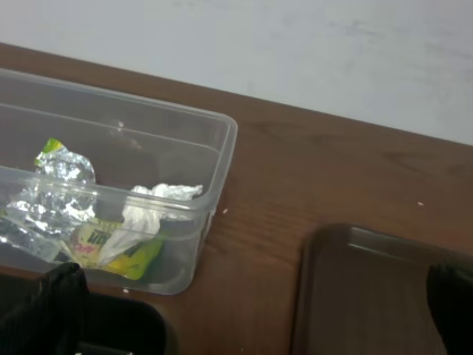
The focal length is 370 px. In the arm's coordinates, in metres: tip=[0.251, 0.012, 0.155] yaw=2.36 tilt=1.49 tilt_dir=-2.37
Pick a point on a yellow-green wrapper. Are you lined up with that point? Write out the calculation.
Yellow-green wrapper: pixel (117, 252)
Going straight down, the gripper lands: below the image
Gap right in the image ≈ -0.072 m
Gap up in the image ≈ 0.124 m
Image right, in the arm's axes = (cos(yaw), sin(yaw)) = (cos(2.36), sin(2.36)) = (-0.710, 0.704)
Image up, in the arm's axes = (-sin(yaw), cos(yaw)) = (-0.704, -0.710)
Move = gap right · image right + gap up · image up = -0.072 · (-0.710, 0.704) + 0.124 · (-0.704, -0.710) = (-0.036, -0.139) m
Goal = tip + move = (0.251, 0.012) + (-0.036, -0.139) = (0.215, -0.127) m
Length of the move = √((-0.036)² + (-0.139)²) = 0.144 m
Lined up (within 0.02 m)? 0.144 ≥ 0.02, so no
